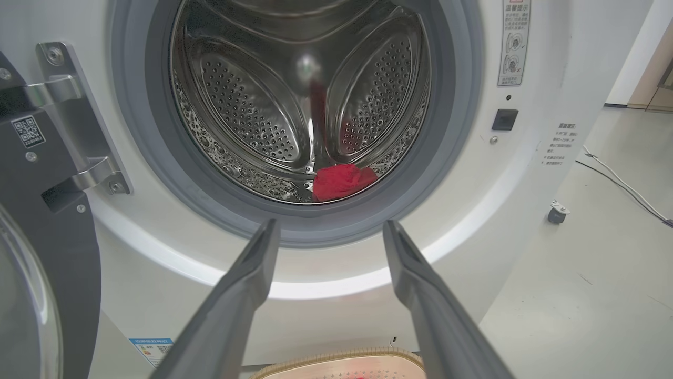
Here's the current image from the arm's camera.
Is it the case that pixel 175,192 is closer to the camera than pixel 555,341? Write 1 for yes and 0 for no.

1

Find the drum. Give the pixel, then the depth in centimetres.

326,227, 31.2 centimeters

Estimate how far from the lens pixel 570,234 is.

From the viewpoint of this photo, pixel 570,234 is 82.7 centimeters away.

